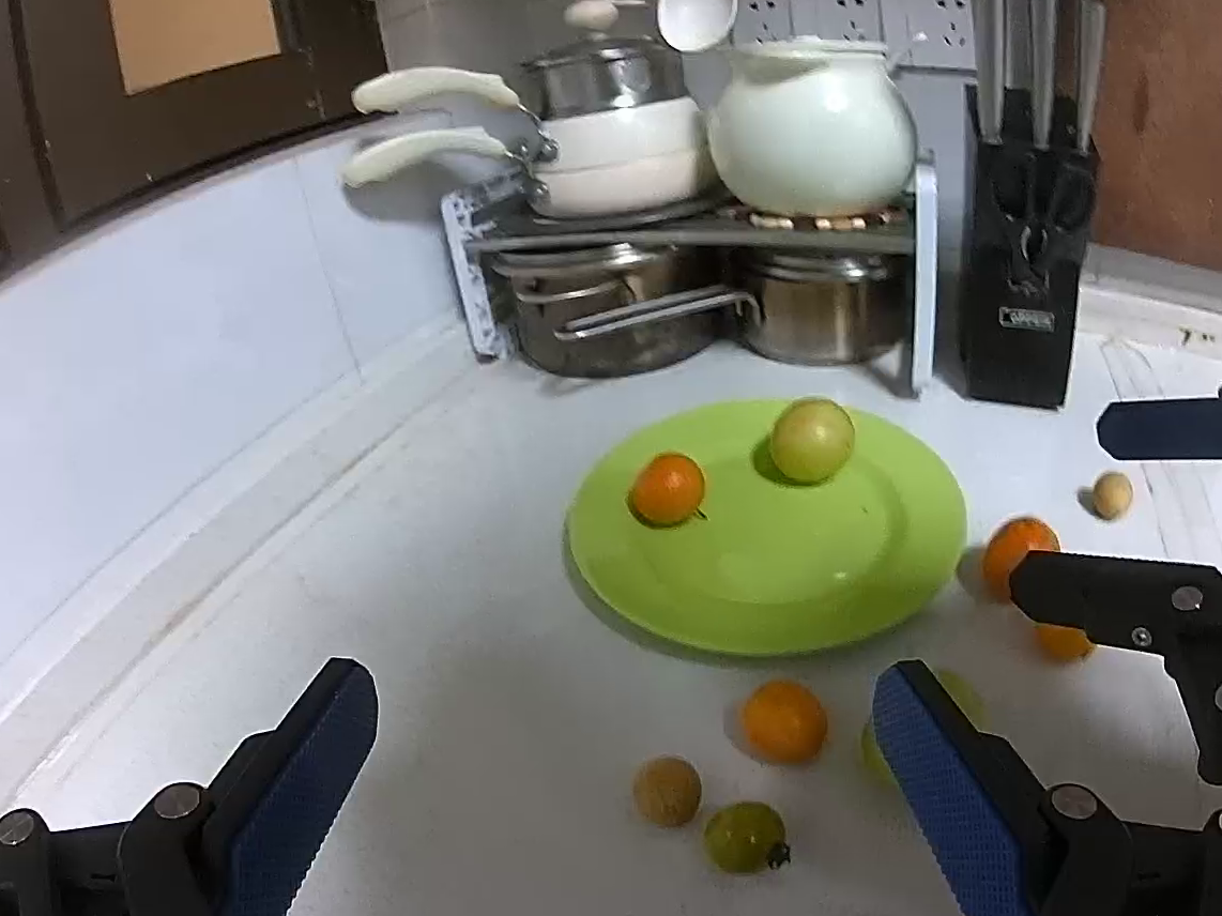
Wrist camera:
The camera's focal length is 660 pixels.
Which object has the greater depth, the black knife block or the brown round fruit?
the black knife block

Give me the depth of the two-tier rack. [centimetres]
44.9 cm

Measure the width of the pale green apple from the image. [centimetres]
4.8 cm

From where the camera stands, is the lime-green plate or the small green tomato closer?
the small green tomato

